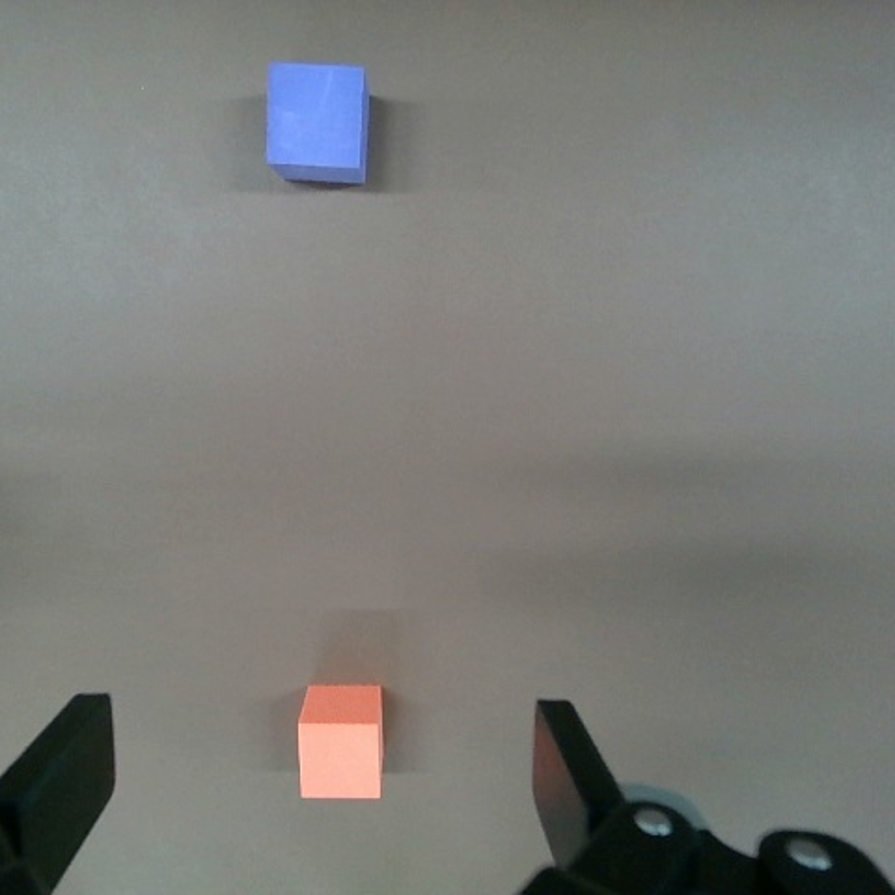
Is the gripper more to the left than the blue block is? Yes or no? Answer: No.
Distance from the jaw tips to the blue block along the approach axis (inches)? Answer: 12.4 inches.
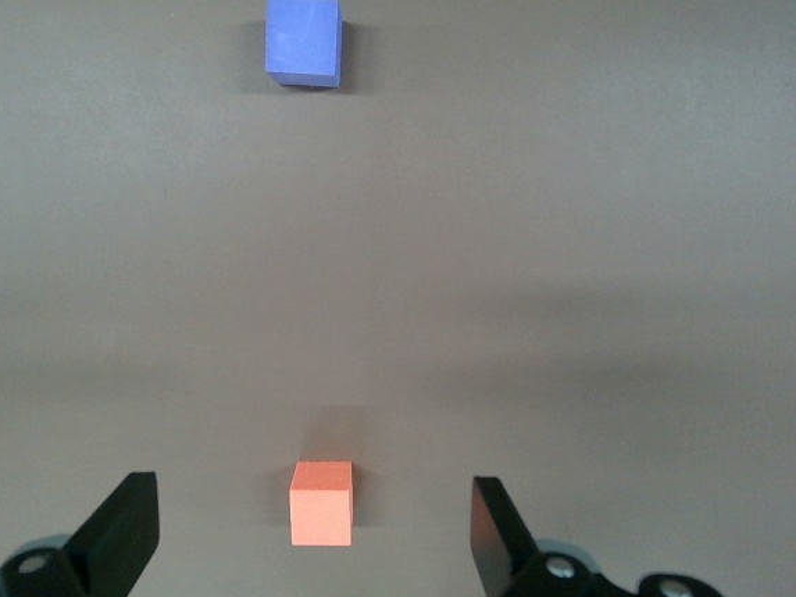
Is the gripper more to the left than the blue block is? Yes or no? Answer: No.
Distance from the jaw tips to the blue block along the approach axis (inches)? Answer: 12.3 inches.
